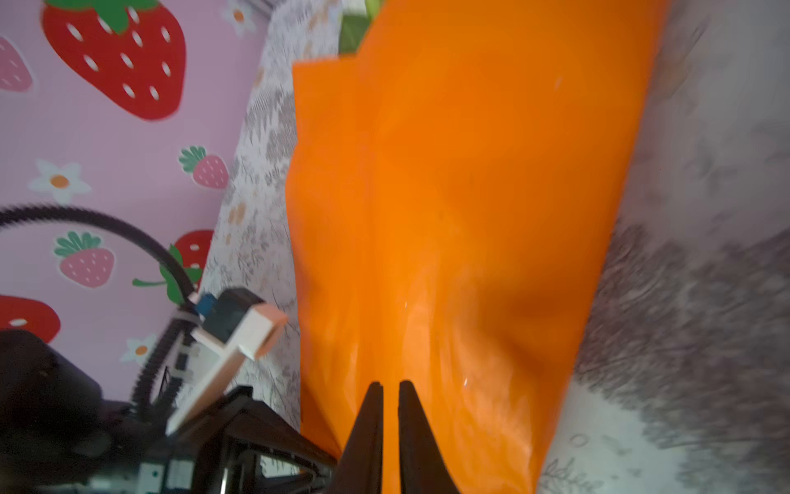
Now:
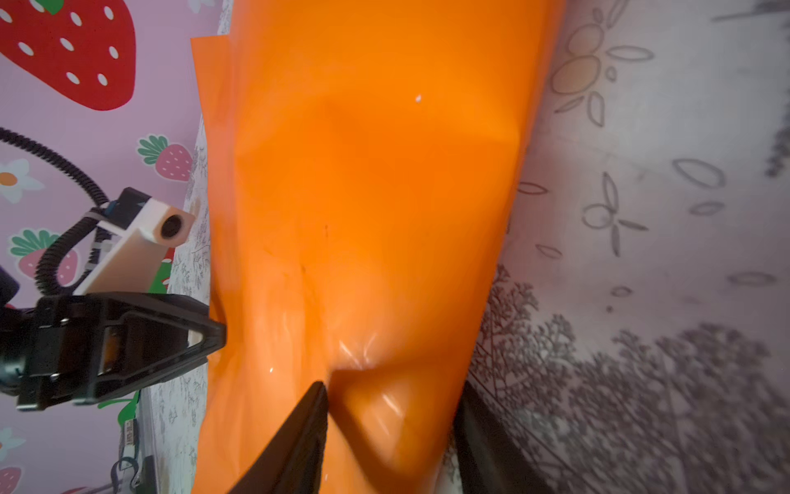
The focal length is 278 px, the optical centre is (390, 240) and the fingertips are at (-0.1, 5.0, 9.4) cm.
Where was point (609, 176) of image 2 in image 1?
[702, 143]
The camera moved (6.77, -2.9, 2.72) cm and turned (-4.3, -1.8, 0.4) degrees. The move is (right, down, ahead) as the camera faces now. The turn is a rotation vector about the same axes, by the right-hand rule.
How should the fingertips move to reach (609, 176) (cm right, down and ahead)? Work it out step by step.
Same point in image 1: (702, 143)
Lens distortion: small
Corrected for the turn = (702, 143) rotated by (4.3, 1.8, -0.4) degrees = (732, 112)
Disparity in x = 732 - 609 = 123 px
Pixels from centre = 732 - 390 = 342 px
Depth = (focal length * move right - pixels from centre * move ahead) / disparity = (278 * 6.77 - 342 * 2.72) / 123 = (1882.06 - 930.24) / 123 = 951.82 / 123 = 7.7 cm
Right of the camera = (x - centre x) * depth / focal length = (609 - 390) * 7.7 / 278 = 6.1 cm
Down from the camera = (y - centre y) * depth / focal length = (176 - 240) * 7.7 / 278 = -1.8 cm
From the fingertips = (right, down, depth) - fingertips = (6.1, -1.8, 7.7) - (-0.1, 5.0, 9.4) = (6.2, -6.8, -1.7) cm
Would closing now pinch that exact spot? no
